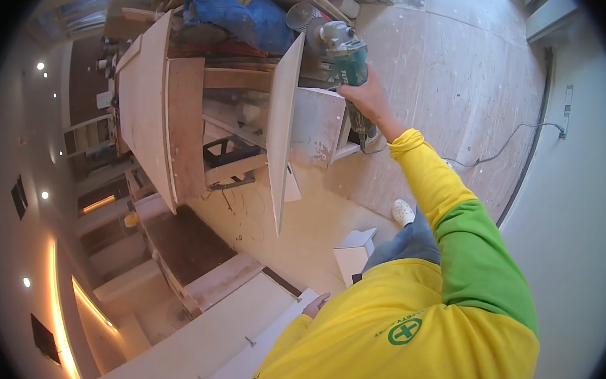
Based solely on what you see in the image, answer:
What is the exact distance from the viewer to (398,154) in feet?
1.185

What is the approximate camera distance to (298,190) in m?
1.644

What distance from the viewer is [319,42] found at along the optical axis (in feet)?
1.226

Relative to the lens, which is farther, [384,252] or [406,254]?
[384,252]

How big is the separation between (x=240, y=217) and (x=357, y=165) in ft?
5.016

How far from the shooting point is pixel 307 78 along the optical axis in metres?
1.322

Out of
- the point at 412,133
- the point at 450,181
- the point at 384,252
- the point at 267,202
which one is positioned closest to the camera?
the point at 450,181

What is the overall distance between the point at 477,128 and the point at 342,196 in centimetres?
94.6

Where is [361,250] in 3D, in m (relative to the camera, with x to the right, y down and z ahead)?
(0.322, 0.334, 1.137)

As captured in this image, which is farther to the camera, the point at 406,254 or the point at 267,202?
the point at 267,202

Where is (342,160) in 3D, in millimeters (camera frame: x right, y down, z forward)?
(246, -179, 1330)

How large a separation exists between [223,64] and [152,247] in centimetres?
267.9

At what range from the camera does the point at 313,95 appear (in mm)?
668

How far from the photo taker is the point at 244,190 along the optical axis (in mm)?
2093

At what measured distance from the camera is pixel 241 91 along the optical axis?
1678 millimetres

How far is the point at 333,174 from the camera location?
1.415m

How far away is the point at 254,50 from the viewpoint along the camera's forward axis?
4.085 ft

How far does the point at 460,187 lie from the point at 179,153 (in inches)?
48.72

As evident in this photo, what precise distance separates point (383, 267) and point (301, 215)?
1259 millimetres

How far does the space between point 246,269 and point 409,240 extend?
85.12 inches

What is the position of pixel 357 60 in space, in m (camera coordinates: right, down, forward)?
(0.099, -0.240, 0.343)

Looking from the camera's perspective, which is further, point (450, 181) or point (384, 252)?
point (384, 252)

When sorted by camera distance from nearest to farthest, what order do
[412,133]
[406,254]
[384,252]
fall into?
[412,133]
[406,254]
[384,252]
